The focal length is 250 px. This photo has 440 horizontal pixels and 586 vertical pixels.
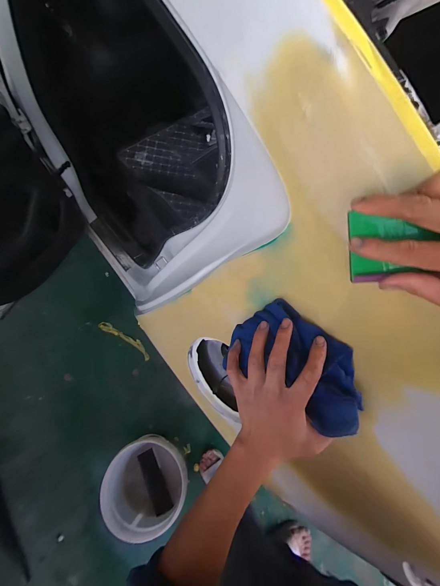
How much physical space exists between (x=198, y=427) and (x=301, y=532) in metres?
0.59

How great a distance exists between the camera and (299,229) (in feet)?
0.99

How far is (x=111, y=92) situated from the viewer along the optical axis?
100.4cm

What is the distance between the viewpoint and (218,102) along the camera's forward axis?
0.36 m

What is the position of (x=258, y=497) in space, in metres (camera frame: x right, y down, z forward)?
(0.168, 0.889, 1.095)

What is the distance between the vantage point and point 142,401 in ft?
5.51

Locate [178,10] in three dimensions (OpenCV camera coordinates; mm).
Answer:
(-48, -332, 296)

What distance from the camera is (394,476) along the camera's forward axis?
0.32m

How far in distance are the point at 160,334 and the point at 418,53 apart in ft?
4.48

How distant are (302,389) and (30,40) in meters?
1.18

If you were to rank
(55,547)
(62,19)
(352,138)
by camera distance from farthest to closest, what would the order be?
(55,547), (62,19), (352,138)

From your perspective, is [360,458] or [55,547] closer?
[360,458]

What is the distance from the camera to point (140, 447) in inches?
40.82

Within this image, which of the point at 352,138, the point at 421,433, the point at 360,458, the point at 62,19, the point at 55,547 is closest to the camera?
the point at 352,138

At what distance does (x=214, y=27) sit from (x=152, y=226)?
86.8cm

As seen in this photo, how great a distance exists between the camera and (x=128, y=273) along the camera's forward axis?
3.903ft

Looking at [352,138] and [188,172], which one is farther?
[188,172]

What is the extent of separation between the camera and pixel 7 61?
791 mm

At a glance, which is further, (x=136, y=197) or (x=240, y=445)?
(x=136, y=197)

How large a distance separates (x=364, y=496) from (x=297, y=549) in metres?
1.00

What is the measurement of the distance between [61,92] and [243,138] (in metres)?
0.94

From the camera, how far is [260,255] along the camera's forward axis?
13.46 inches

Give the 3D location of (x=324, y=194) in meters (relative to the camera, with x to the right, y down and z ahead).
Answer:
(0.114, -0.107, 0.274)
